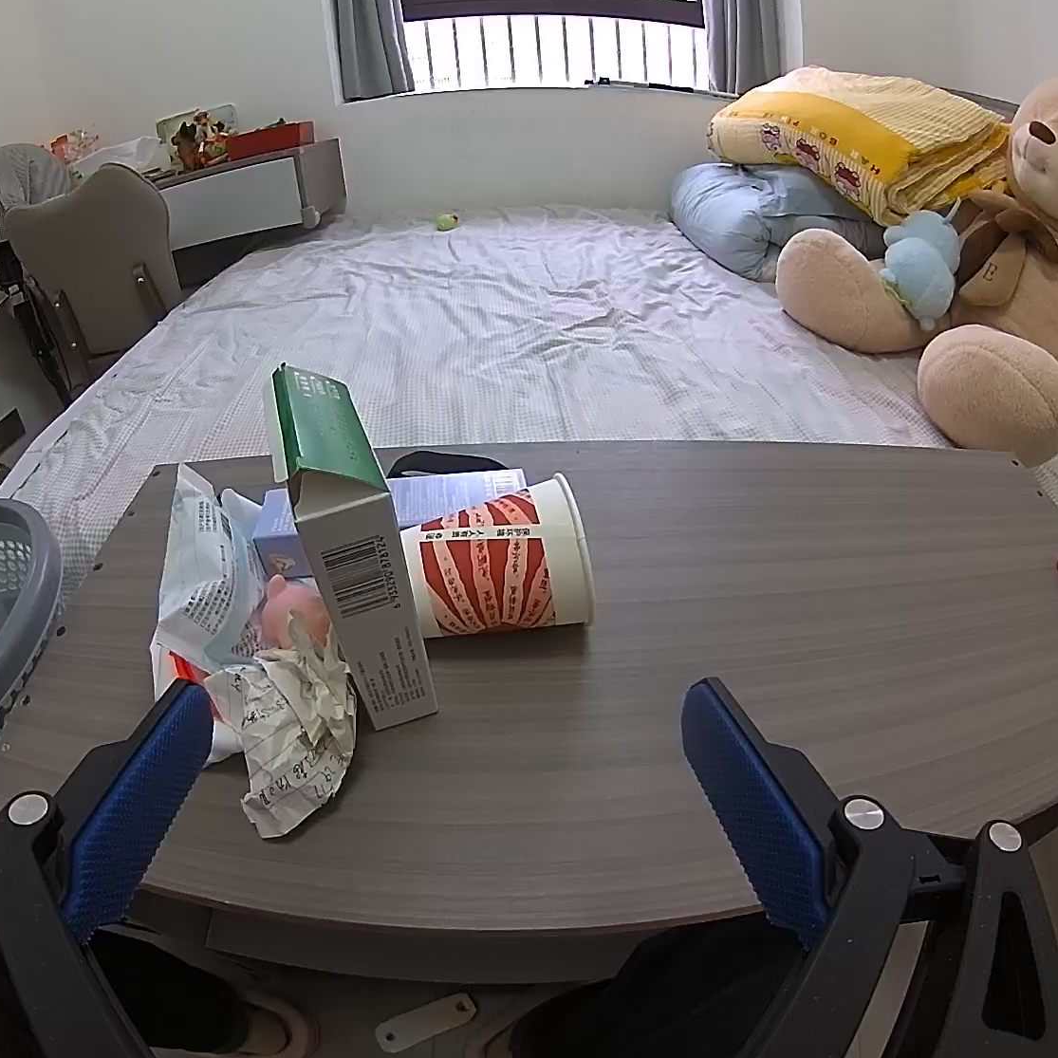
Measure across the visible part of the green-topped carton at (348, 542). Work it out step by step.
Physical span ≈ 2.9 cm
Edges: (309, 557), (396, 524)
Span in pixels = √((396 − 309)² + (557 − 524)²) = 93 px
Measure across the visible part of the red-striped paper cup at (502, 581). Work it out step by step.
Physical span ≈ 5.7 cm
Edges: (485, 503), (513, 629)
Span in pixels = √((513 − 485)² + (629 − 503)²) = 129 px
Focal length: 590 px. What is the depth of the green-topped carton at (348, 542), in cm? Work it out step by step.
Distance = focal length × physical span / span in pixels = 590 × 2.9 / 93 = 18.4 cm
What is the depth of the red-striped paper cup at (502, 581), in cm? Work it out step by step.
Distance = focal length × physical span / span in pixels = 590 × 5.7 / 129 = 26.1 cm
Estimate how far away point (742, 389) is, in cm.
64.5
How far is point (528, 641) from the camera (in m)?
0.281
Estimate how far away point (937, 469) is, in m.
0.348
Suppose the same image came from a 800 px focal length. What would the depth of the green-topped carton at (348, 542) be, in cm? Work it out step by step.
Distance = focal length × physical span / span in pixels = 800 × 2.9 / 93 = 24.9 cm
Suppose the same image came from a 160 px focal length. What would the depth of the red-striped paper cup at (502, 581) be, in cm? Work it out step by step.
Distance = focal length × physical span / span in pixels = 160 × 5.7 / 129 = 7.1 cm
